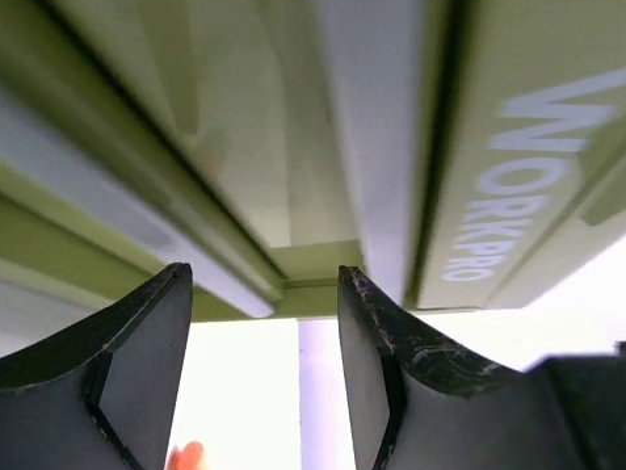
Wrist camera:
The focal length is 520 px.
What's the z-distance of the surface at column 517, row 47 from the camera (millimeters)?
=> 67 millimeters
How far back from the lens is the surface at column 4, row 263 (millimeters)?
=> 157 millimeters
Depth estimate for the surface at column 322, row 353, please. (in millimeters)
=> 810 millimeters
